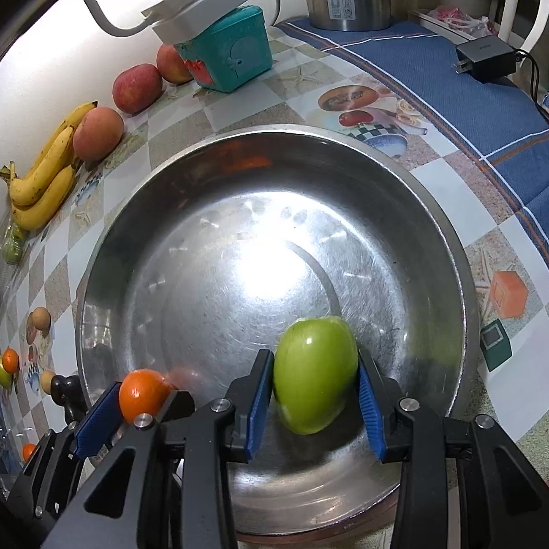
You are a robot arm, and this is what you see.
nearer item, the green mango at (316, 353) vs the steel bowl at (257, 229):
the green mango
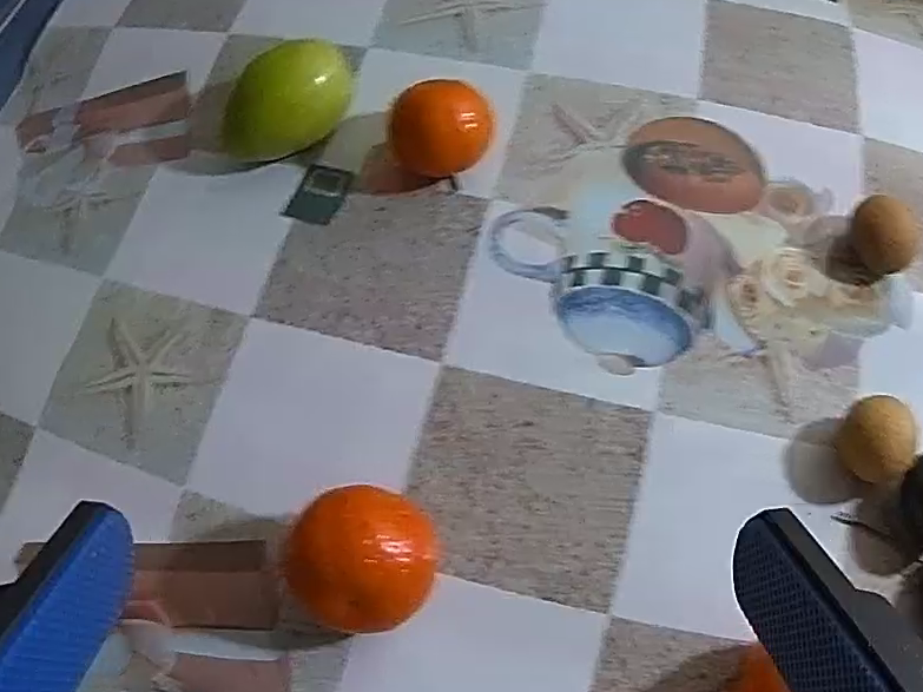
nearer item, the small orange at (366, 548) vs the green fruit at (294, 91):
the small orange
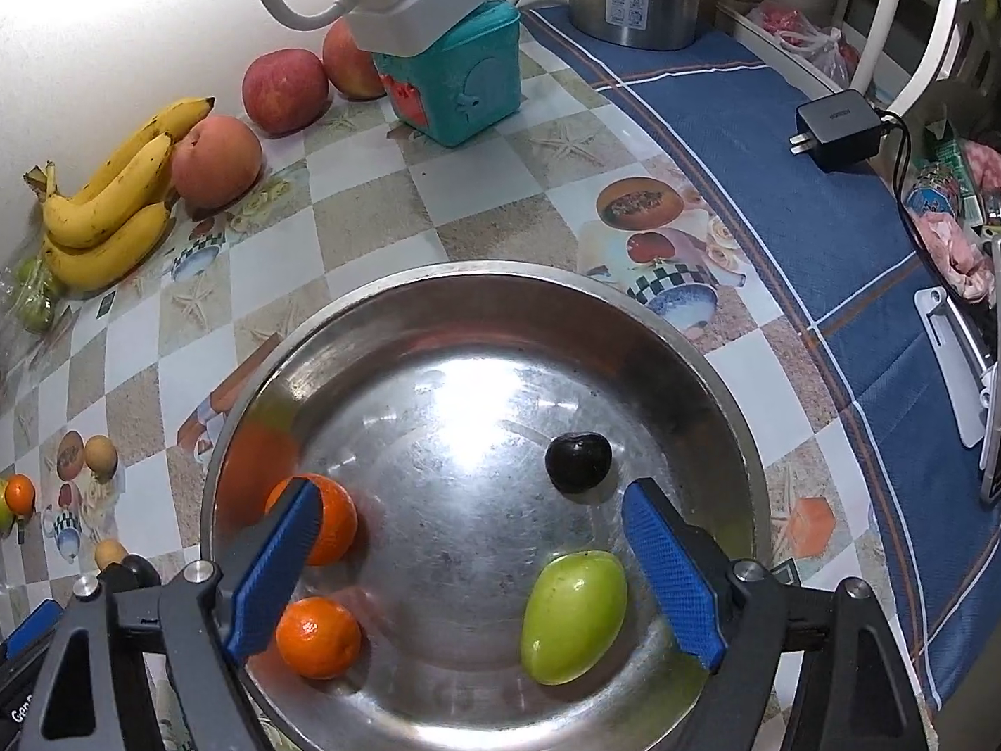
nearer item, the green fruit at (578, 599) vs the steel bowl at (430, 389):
the green fruit
